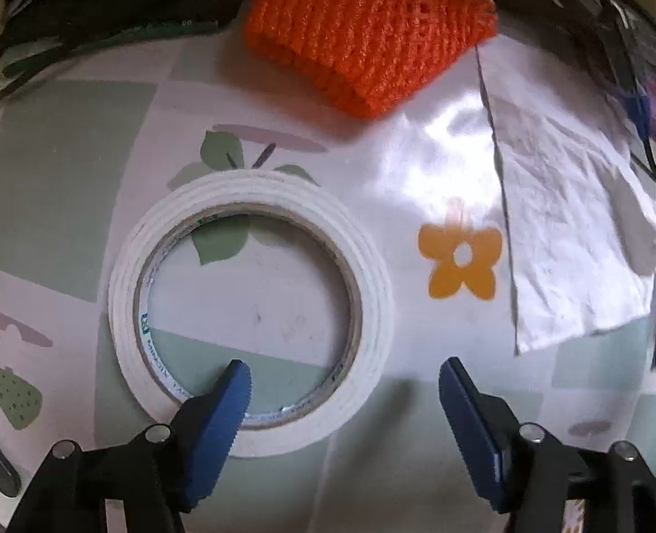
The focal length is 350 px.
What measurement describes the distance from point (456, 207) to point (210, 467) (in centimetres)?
12.6

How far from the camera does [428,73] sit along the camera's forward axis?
0.391 ft

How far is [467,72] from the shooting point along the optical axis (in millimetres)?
139

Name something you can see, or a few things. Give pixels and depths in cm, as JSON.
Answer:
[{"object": "patterned tablecloth", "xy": [376, 480], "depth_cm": 12.7}, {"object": "white tape roll", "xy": [251, 316], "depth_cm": 12.3}]

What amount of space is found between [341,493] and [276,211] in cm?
11.7

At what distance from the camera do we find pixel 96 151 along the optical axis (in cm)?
11.6

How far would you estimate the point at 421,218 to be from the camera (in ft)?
0.436

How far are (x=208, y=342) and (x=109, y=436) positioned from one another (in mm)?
65

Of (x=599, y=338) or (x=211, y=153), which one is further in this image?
(x=599, y=338)

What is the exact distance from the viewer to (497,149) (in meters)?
0.139

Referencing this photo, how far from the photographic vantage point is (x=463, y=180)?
0.447 ft

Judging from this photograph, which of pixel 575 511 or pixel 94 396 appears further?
pixel 575 511

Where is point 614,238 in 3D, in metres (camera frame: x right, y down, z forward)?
(0.163, -0.018, 0.149)

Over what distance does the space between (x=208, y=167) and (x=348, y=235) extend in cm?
5.9

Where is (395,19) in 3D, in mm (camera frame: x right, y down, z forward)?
(24, -94, 107)

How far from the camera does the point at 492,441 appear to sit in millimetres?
64

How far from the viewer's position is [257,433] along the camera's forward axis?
11.6cm
